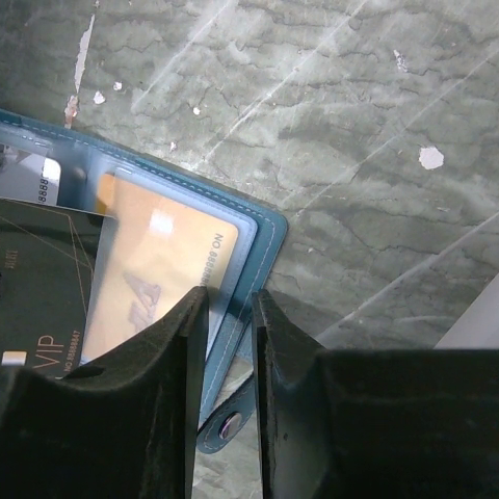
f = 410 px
**Question:** Which way is the blue card holder at 84,156 from the fingertips, left or right, and how far in cm?
**Answer:** Left by 5.4 cm.

**Question:** Which way is the dark VIP card at 43,246 from the fingertips, left or right, and how far in cm?
**Answer:** Left by 7.1 cm.

**Question:** Which way is the orange-tan card at 172,248 from the fingertips, left or right, and how far in cm?
**Answer:** Left by 2.4 cm.

**Question:** Forward distance along the approach axis, fingertips to the dark VIP card at 43,246 in cm?
**Answer:** Approximately 1.2 cm.

